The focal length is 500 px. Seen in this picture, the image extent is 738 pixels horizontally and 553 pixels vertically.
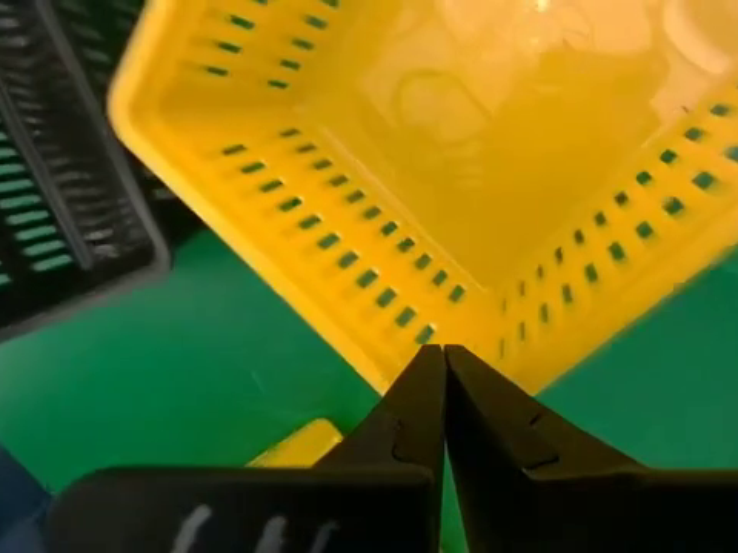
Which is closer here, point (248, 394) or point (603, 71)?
point (603, 71)

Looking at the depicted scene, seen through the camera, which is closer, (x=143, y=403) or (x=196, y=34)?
(x=196, y=34)

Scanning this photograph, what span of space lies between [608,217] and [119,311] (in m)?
0.20

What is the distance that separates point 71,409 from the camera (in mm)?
259

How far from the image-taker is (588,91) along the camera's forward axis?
12.2 cm

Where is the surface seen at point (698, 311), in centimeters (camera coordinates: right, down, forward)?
(9.1, 1.0, 13.3)

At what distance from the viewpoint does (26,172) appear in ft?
0.69

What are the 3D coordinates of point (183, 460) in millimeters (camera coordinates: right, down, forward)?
(-87, 87, 237)

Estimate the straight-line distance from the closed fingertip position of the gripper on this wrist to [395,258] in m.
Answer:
0.04

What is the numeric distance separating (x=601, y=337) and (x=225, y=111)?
10.6cm

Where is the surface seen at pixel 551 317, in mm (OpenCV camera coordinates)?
(40, 9, 107)

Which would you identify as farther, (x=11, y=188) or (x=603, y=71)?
(x=11, y=188)

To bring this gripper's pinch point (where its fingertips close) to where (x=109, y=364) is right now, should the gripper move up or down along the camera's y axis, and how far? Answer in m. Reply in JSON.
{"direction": "down", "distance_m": 0.022}

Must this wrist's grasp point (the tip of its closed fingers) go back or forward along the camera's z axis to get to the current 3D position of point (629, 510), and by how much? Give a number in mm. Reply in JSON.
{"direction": "back", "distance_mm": 72}

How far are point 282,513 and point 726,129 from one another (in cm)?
10.9

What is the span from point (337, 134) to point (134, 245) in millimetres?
103

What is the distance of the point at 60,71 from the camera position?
0.19 m

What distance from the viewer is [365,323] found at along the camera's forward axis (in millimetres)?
117

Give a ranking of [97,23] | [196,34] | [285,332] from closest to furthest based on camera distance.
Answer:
[196,34] < [97,23] < [285,332]

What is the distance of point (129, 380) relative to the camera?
23.4 cm

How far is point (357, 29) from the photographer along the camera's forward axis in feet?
0.46

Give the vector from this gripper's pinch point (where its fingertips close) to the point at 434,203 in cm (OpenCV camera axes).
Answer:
(0.4, -4.1, 3.9)

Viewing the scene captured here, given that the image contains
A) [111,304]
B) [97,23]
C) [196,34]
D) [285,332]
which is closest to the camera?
[196,34]

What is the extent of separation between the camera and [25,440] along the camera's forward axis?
0.28 metres

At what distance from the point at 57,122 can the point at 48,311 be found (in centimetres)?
7.8

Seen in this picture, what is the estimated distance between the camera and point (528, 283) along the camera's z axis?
132 mm

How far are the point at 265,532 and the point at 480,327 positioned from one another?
0.11 m
